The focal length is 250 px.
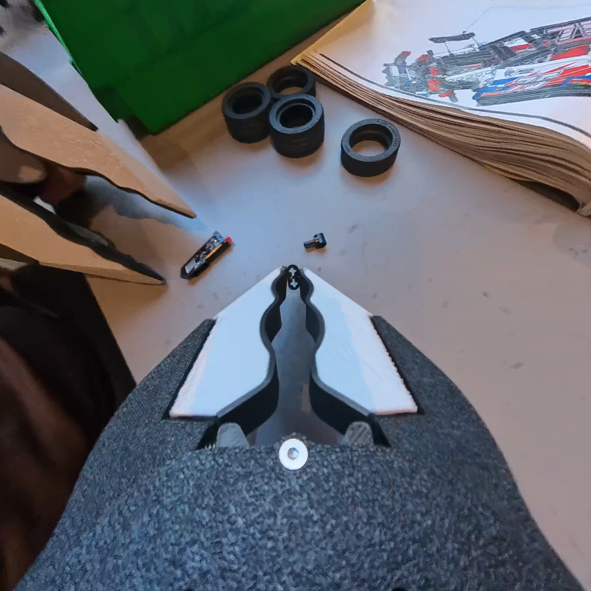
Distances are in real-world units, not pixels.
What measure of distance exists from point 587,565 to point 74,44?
39.6 centimetres

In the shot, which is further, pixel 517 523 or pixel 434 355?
pixel 434 355

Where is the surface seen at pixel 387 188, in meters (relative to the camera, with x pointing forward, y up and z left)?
(0.185, 0.079, -0.069)

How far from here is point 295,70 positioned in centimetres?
21.7

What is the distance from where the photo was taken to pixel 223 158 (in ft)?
0.711

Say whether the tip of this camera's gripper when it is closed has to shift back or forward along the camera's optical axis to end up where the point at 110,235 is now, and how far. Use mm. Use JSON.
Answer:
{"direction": "forward", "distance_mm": 56}

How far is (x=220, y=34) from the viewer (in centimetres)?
20.4

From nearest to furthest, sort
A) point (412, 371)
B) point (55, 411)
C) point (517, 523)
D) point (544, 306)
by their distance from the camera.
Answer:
point (517, 523) → point (412, 371) → point (544, 306) → point (55, 411)

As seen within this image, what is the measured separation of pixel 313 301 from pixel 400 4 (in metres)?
0.313

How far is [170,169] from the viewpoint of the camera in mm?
221

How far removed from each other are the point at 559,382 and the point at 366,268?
119 mm

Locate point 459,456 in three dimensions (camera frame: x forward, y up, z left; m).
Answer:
(0.055, -0.036, -0.036)

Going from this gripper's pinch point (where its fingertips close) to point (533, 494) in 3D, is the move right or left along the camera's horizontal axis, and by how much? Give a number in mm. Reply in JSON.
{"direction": "right", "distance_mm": 116}

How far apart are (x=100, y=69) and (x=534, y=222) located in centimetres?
31.7

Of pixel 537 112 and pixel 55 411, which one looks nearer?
pixel 537 112

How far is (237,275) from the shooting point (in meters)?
0.181

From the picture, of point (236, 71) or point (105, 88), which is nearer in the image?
point (105, 88)

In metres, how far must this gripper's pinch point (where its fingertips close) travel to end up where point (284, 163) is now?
0.109

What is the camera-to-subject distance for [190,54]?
0.203 meters

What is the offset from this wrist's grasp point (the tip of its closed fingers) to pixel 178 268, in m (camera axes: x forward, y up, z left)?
(0.036, 0.007, 0.088)

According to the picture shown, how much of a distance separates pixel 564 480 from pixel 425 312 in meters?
0.100

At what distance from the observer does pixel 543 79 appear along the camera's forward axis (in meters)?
0.156

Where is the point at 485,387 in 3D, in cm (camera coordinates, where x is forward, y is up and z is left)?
(13.7, -5.1, -10.5)

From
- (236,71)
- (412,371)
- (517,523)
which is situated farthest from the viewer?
(236,71)

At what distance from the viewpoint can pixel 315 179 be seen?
197mm

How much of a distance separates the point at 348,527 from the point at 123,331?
0.630 feet

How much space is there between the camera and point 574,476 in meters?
0.120
